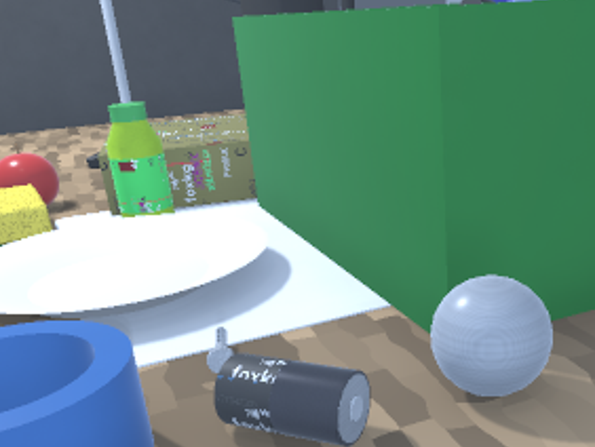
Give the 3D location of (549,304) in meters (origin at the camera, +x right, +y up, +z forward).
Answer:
(0.142, -0.045, 0.395)

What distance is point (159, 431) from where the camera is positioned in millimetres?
336

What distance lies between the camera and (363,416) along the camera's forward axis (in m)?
0.31

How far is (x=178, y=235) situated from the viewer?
2.009 feet

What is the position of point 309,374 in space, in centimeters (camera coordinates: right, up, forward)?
(0.5, -6.3, 30.3)

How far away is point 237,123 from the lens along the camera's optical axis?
0.87 meters

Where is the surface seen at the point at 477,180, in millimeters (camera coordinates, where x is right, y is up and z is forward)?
(90, 22, 362)

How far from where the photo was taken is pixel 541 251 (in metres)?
0.39

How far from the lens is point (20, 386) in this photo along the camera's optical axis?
1.134 feet

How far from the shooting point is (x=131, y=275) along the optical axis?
0.55 m

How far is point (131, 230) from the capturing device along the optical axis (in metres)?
0.63

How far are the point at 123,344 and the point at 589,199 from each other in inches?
9.94

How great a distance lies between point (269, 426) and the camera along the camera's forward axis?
1.013 ft
